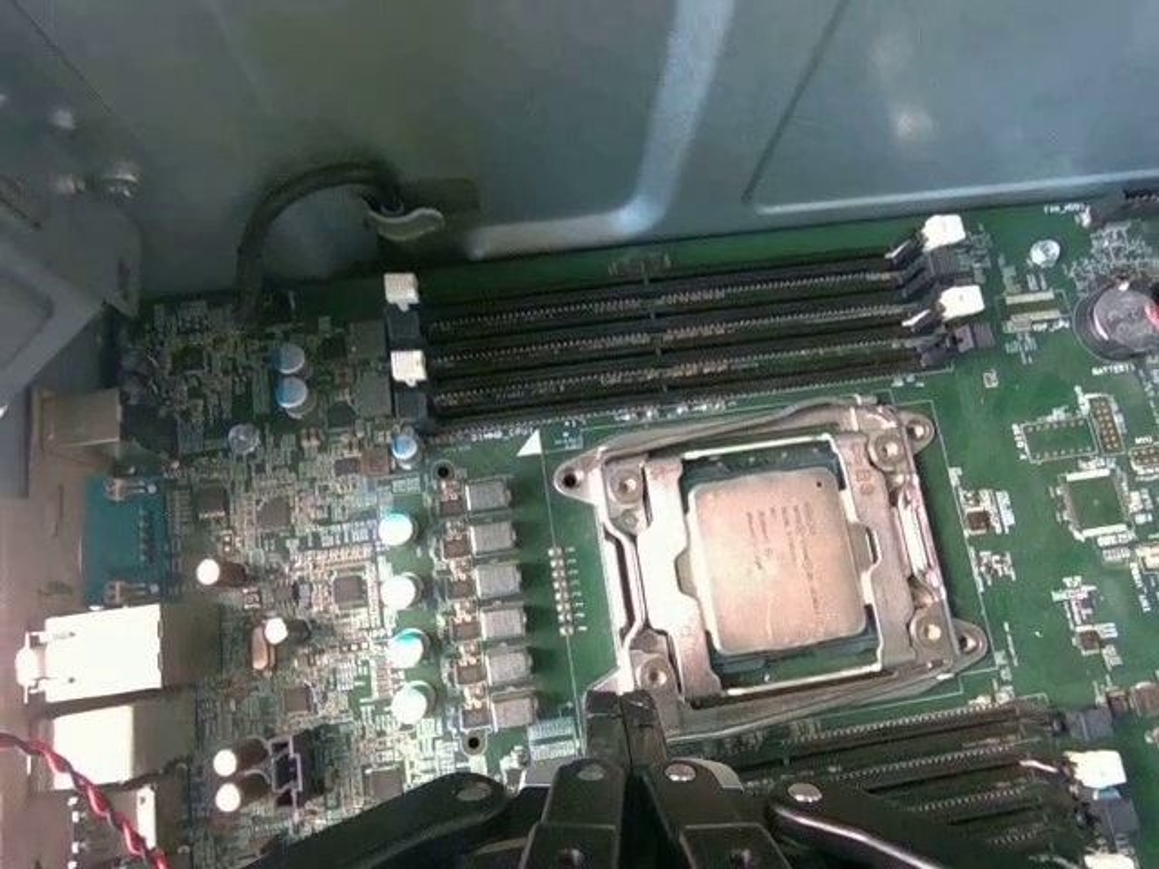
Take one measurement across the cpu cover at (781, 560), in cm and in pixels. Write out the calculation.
Actual span ~ 8.3 cm
Edges: (607, 600), (928, 528)
Apparent span = sqrt((928 - 607)**2 + (600 - 528)**2) = 329 px
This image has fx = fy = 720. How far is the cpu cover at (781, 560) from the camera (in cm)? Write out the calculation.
Depth = focal length * actual span / apparent span = 720 * 8.3 / 329 = 18.2 cm
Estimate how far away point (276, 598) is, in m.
0.17
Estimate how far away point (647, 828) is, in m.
0.11
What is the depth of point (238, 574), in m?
0.17
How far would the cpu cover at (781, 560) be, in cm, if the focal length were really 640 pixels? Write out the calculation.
Depth = focal length * actual span / apparent span = 640 * 8.3 / 329 = 16.1 cm
